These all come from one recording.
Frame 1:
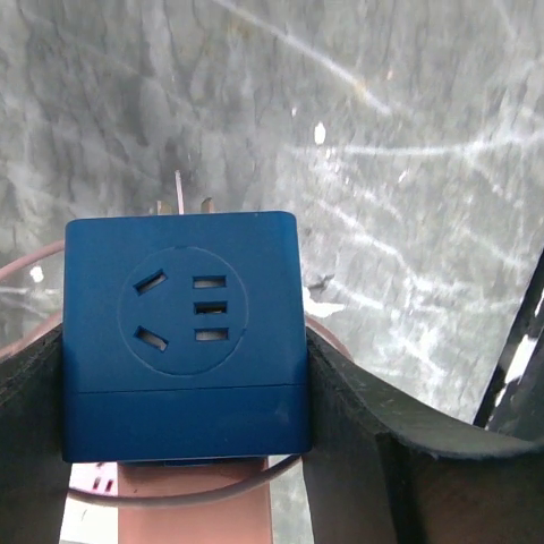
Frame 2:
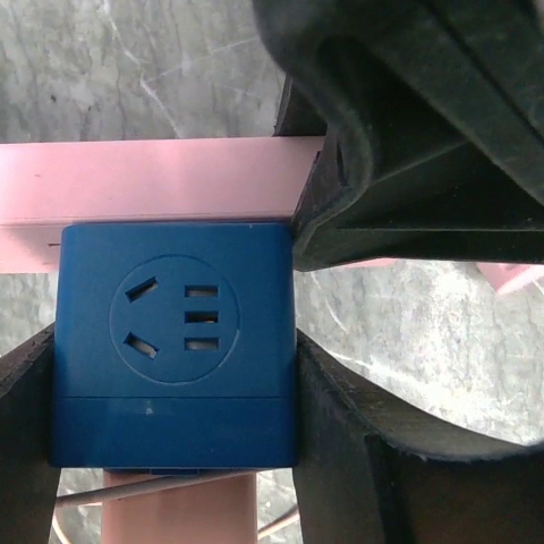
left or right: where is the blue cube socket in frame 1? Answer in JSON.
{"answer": "left"}
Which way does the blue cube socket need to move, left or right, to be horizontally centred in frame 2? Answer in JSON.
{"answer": "right"}
